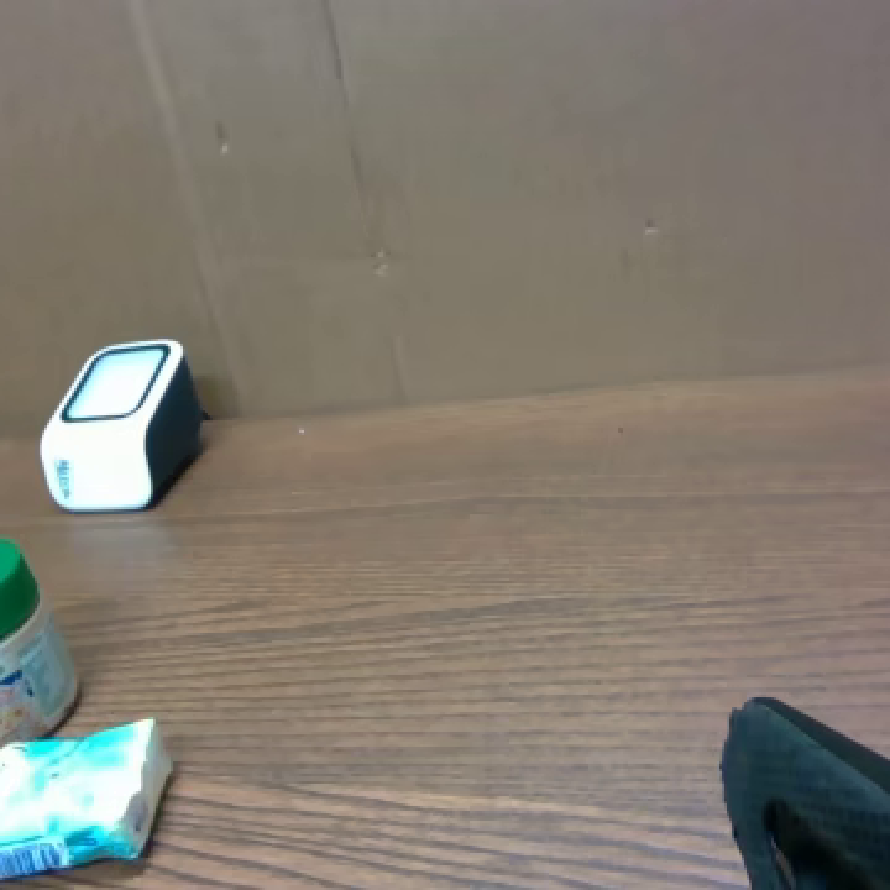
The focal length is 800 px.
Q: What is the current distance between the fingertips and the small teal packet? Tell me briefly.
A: About 25.4 cm from the small teal packet.
